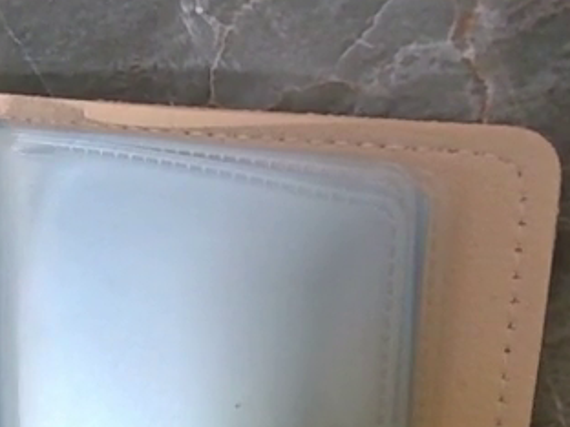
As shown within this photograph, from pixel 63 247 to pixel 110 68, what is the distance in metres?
0.03

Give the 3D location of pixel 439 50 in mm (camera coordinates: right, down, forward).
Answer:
(17, -18, 79)

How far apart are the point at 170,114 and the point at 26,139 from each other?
21 millimetres

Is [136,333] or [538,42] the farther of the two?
[136,333]

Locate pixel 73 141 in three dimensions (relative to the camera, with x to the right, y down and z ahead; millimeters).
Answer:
(-28, -9, 95)

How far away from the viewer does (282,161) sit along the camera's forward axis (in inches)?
3.36

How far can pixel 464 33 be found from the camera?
0.08m

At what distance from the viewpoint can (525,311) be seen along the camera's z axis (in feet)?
0.26

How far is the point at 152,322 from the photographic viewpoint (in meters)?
0.10

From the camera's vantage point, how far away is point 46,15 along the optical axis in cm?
10.0

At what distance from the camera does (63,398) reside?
0.10 meters

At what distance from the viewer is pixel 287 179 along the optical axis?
0.09 metres

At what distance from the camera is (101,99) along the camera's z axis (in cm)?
9.9

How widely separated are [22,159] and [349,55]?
0.05m

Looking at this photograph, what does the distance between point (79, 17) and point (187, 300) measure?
0.04 m

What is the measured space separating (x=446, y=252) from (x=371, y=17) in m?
0.03

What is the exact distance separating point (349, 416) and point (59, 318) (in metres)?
0.04

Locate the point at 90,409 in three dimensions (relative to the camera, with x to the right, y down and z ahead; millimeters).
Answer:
(-28, 28, 102)

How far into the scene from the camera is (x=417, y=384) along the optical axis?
0.279ft
